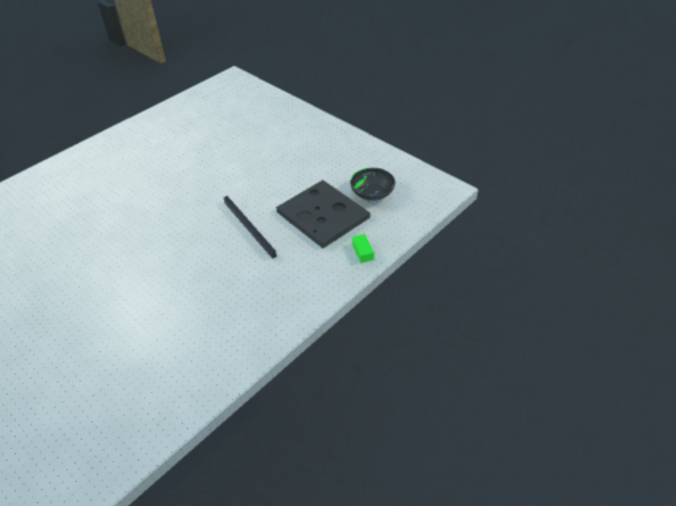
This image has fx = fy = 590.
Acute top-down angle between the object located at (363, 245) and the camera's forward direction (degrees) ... 16
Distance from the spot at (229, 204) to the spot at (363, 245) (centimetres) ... 28.7
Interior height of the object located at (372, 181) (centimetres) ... 2.7
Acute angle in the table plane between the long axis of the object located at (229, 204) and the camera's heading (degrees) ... 34
